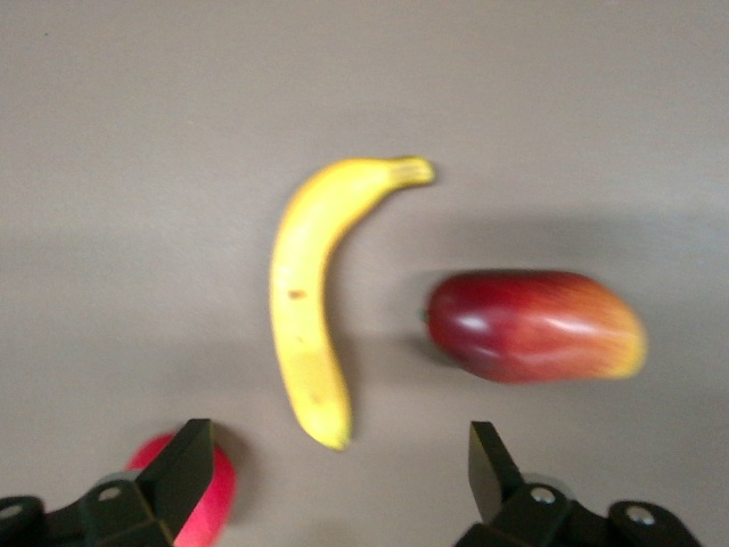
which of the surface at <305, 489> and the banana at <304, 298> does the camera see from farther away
The surface at <305, 489>.
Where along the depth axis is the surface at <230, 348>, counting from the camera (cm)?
30.8 centimetres.
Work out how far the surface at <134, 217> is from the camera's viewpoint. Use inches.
12.1 inches.
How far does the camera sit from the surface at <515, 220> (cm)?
27.8 centimetres.
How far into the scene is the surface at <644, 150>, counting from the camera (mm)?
266 millimetres.
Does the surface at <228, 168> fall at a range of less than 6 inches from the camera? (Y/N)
N.
